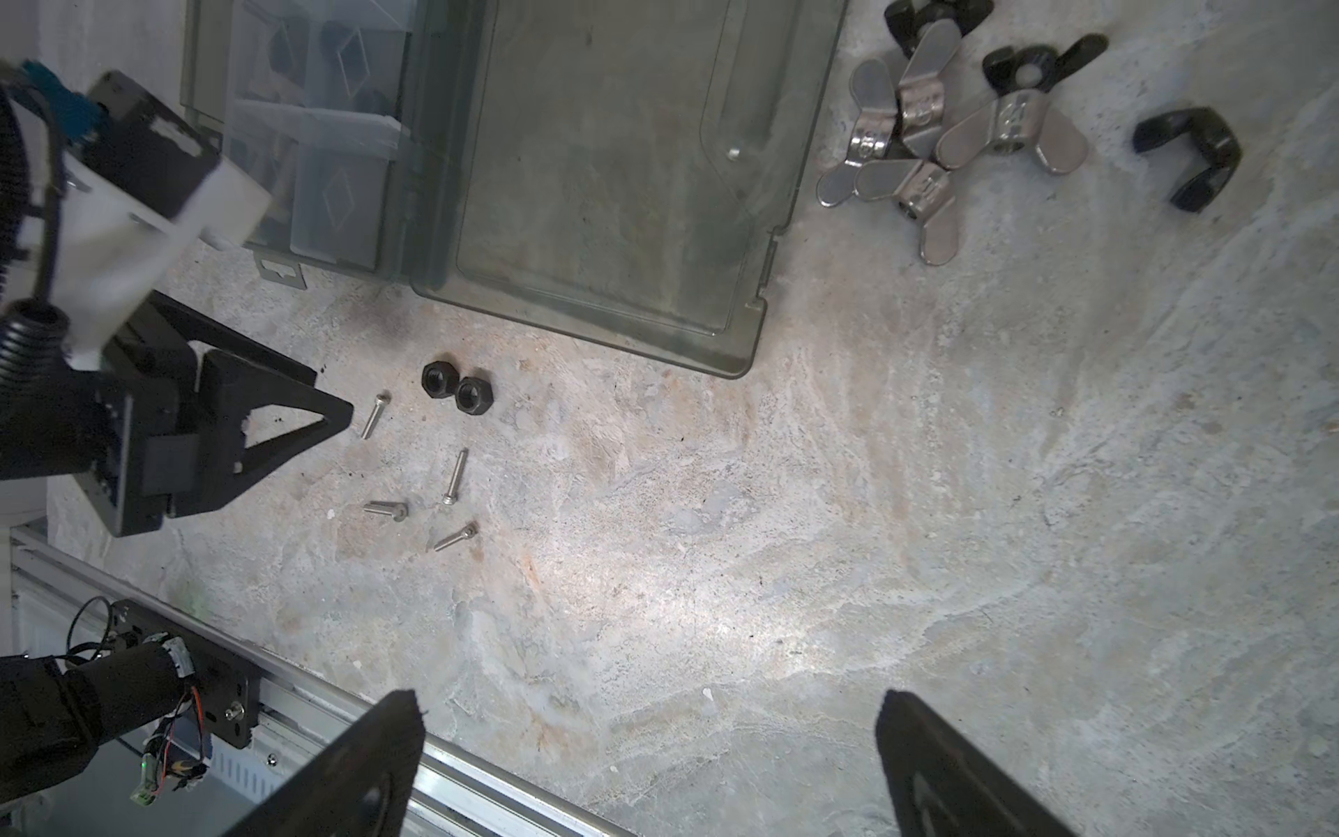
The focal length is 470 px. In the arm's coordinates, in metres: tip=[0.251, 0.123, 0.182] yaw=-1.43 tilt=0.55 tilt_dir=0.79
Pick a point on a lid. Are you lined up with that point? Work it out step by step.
Lid: at (614, 181)
Where the gripper would land: (752, 530)
Error right in the picture ≈ -0.077 m
Error up in the picture ≈ 0.185 m
Picture right, in the arm's axes = (cos(yaw), sin(yaw)) = (cos(-1.43), sin(-1.43)) = (0.140, -0.990)
Picture up, in the arm's axes = (-sin(yaw), cos(yaw)) = (0.990, 0.140)
Move = error right * picture right + error up * picture up = -0.077 * (0.140, -0.990) + 0.185 * (0.990, 0.140) = (0.172, 0.102) m
Target = tip + move = (0.251, 0.123) + (0.172, 0.102) = (0.423, 0.225) m
Distance to move = sqrt(0.172^2 + 0.102^2) = 0.200 m
Lined up (within 0.02 m)? 0.200 >= 0.02, so no
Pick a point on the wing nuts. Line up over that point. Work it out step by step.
Wing nuts: at (941, 130)
Where the gripper would land: (752, 530)
Error right in the picture ≈ 0.083 m
Error up in the picture ≈ 0.174 m
Picture right, in the arm's axes = (cos(yaw), sin(yaw)) = (cos(-1.43), sin(-1.43)) = (0.140, -0.990)
Picture up, in the arm's axes = (-sin(yaw), cos(yaw)) = (0.990, 0.140)
Move = error right * picture right + error up * picture up = 0.083 * (0.140, -0.990) + 0.174 * (0.990, 0.140) = (0.184, -0.058) m
Target = tip + move = (0.251, 0.123) + (0.184, -0.058) = (0.435, 0.065) m
Distance to move = sqrt(0.184^2 + (-0.058)^2) = 0.193 m
Lined up before the move (within 0.02 m)? 0.193 >= 0.02, so no
